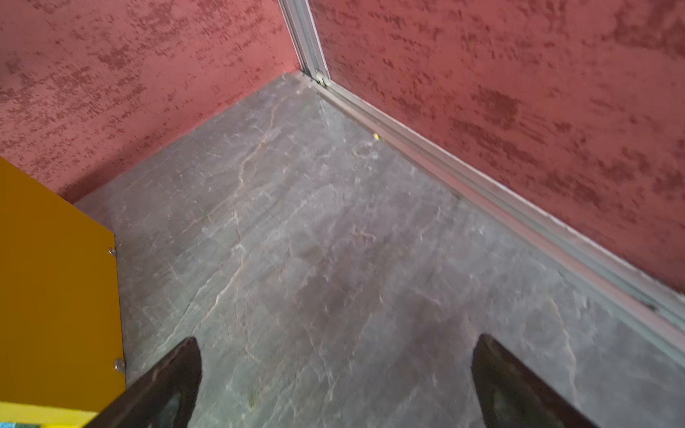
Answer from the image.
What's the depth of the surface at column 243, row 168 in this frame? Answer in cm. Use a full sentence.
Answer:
The range from the camera to the surface at column 243, row 168 is 32.9 centimeters.
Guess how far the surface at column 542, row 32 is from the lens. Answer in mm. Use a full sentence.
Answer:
Seen from the camera, the surface at column 542, row 32 lies at a depth of 175 millimeters.
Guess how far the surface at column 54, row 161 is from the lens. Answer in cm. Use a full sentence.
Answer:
Relative to the camera, the surface at column 54, row 161 sits at a depth of 36.1 centimeters.
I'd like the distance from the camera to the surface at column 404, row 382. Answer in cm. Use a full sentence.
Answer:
Seen from the camera, the surface at column 404, row 382 lies at a depth of 17.4 centimeters.
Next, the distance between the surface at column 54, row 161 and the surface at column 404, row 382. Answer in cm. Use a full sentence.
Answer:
The direct distance between the surface at column 54, row 161 and the surface at column 404, row 382 works out to 49.6 centimeters.
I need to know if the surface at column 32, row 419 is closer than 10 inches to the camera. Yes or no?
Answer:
Yes
